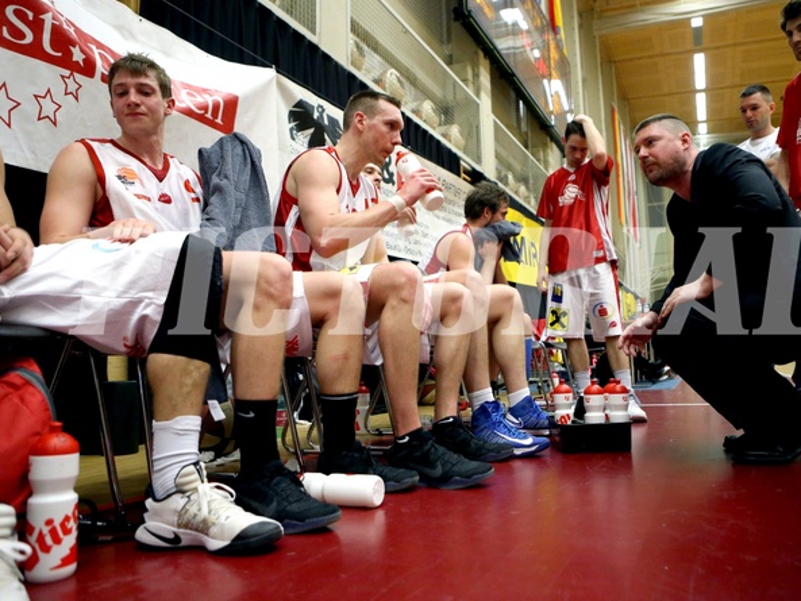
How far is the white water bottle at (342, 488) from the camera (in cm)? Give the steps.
Opposite edges: (303, 487), (385, 492)
True span ≈ 18.9 cm
Apparent span = √((385 − 303)² + (492 − 487)²) = 82 px
Focal length ≈ 610 px
Distance from the camera = focal length × true span ÷ apparent span = 610 × 18.9 ÷ 82 = 140.6 cm
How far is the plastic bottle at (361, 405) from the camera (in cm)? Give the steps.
Opposite edges: (363, 383), (359, 434)
True span ≈ 29.0 cm
Apparent span = √((363 − 359)² + (434 − 383)²) = 51 px
Distance from the camera = focal length × true span ÷ apparent span = 610 × 29.0 ÷ 51 = 346.9 cm
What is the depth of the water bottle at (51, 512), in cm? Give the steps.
Opposite edges: (54, 421), (50, 582)
True span ≈ 26.0 cm
Apparent span = √((54 − 50)² + (582 − 421)²) = 161 px
Distance from the camera = focal length × true span ÷ apparent span = 610 × 26.0 ÷ 161 = 98.5 cm
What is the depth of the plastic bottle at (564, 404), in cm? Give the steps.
Opposite edges: (560, 379), (565, 424)
True span ≈ 19.0 cm
Apparent span = √((565 − 560)² + (424 − 379)²) = 45 px
Distance from the camera = focal length × true span ÷ apparent span = 610 × 19.0 ÷ 45 = 257.6 cm
